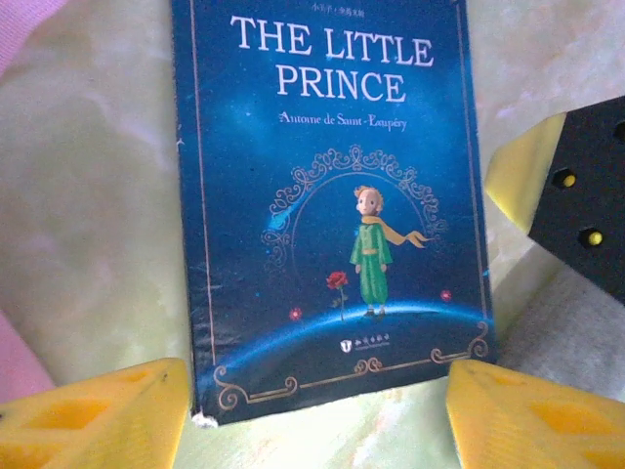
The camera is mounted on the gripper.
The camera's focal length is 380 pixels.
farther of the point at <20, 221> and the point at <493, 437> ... point at <20, 221>
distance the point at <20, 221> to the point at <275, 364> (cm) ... 10.9
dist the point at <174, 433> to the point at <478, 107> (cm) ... 22.1
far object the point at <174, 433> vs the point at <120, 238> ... point at <120, 238>
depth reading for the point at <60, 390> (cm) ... 7.3
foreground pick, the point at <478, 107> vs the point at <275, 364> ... point at <275, 364>
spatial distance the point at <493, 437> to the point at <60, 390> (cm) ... 8.3
